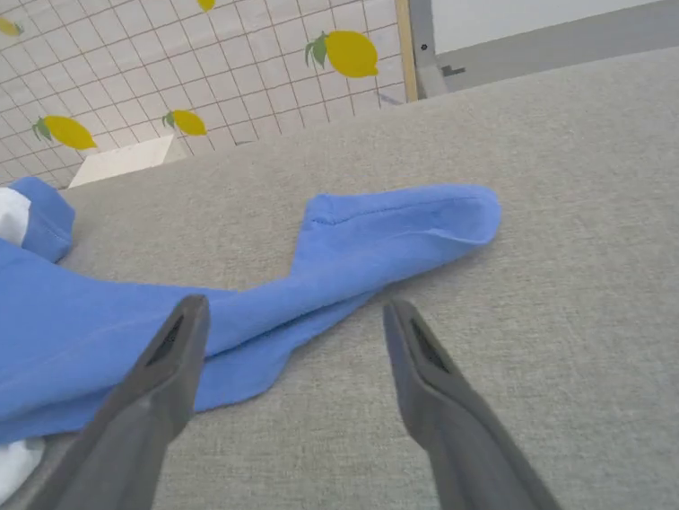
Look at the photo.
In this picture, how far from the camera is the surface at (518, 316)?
Around 188 millimetres
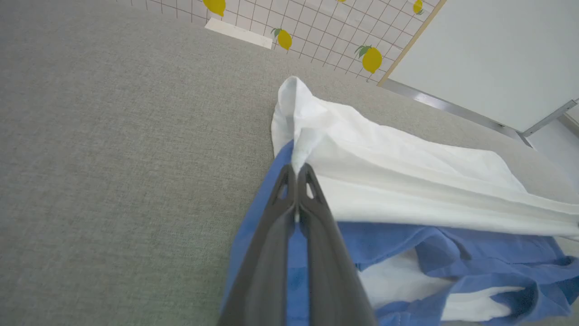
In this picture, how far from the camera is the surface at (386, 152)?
Around 226 millimetres
